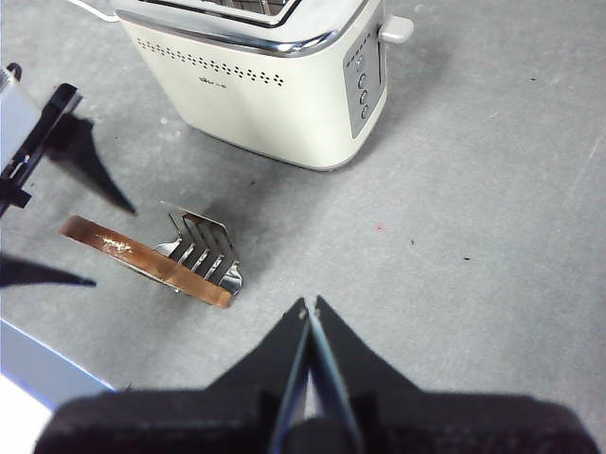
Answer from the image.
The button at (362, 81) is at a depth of 15.7 inches.
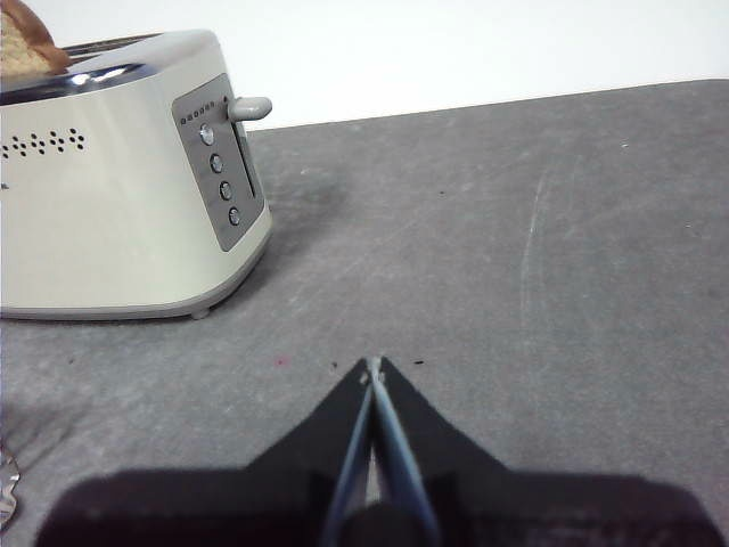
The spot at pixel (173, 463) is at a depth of 10.9 inches.
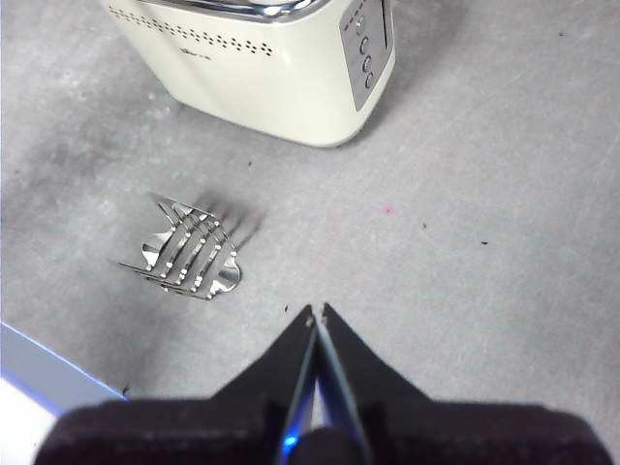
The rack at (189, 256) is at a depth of 17.3 inches.
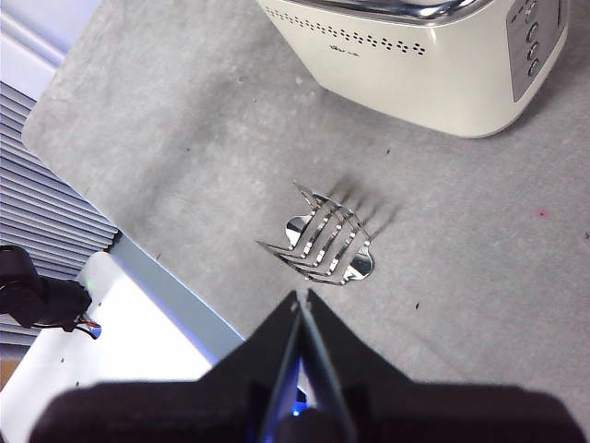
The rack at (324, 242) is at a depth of 17.7 inches.
